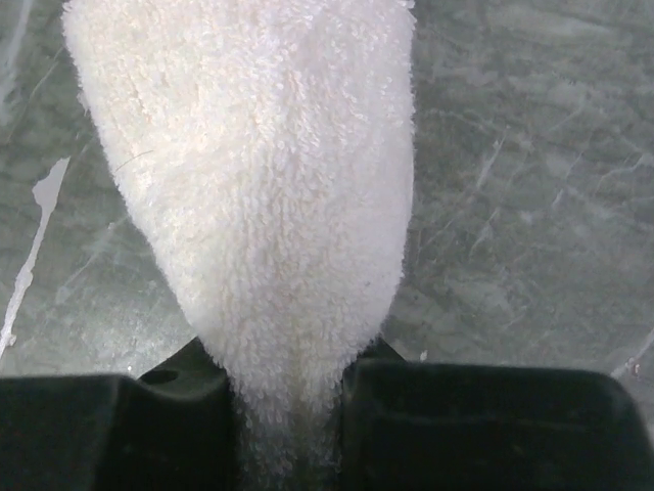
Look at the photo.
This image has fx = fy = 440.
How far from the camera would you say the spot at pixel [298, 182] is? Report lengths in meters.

Approximately 0.078 m.

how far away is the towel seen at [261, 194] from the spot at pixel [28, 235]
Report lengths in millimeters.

Straight line: 135 mm.

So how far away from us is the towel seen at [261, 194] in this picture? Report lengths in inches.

Around 3.0 in.

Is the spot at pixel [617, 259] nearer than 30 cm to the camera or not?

yes

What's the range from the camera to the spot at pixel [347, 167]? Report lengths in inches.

Approximately 3.2 in.

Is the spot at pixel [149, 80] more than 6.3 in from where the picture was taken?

no

